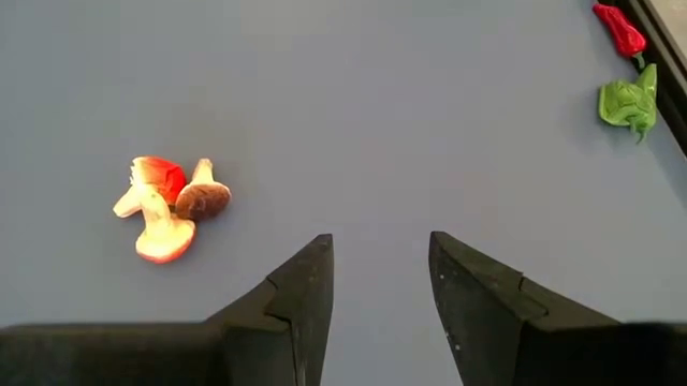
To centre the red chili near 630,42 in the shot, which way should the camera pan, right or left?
right
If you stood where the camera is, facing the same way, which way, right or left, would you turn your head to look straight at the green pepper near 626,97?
right
